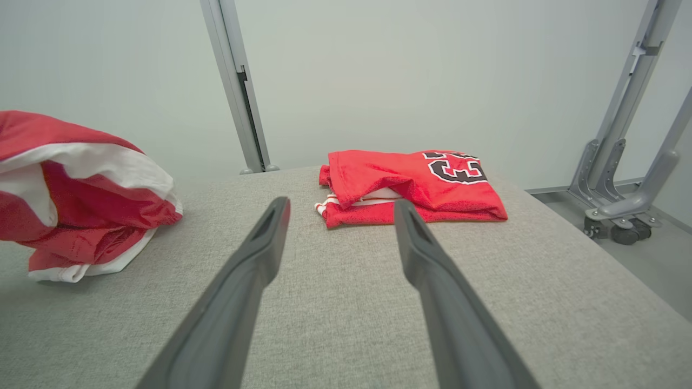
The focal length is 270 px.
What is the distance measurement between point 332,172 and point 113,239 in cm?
24.0

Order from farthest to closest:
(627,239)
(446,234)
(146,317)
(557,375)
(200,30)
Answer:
(627,239), (200,30), (446,234), (146,317), (557,375)

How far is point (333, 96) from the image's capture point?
2.183 ft

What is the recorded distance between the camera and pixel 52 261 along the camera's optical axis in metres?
0.217

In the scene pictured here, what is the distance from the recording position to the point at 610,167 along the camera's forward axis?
781 millimetres

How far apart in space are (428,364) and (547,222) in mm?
227

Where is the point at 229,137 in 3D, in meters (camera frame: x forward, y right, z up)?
(0.687, -0.300, 0.140)

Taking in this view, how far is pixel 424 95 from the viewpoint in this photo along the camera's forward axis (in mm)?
683

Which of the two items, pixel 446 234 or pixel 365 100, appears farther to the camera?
pixel 365 100

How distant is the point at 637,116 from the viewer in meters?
0.739

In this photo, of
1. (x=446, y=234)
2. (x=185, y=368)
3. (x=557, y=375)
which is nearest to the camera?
(x=185, y=368)

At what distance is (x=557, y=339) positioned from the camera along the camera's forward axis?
0.595 ft

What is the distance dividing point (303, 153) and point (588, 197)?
2.869ft

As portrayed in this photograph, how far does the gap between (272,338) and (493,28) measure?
2.505 feet

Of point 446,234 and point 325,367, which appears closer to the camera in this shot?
point 325,367

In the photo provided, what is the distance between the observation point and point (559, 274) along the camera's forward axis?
230mm

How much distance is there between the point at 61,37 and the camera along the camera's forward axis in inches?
21.08

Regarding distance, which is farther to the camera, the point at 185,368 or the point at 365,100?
the point at 365,100

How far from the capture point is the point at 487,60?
2.135ft

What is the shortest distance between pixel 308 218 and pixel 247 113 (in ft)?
1.568

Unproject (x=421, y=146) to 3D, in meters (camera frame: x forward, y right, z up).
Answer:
(0.755, 0.217, 0.129)

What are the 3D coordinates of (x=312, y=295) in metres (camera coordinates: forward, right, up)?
(0.220, -0.027, -0.087)

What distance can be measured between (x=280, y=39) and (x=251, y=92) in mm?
140
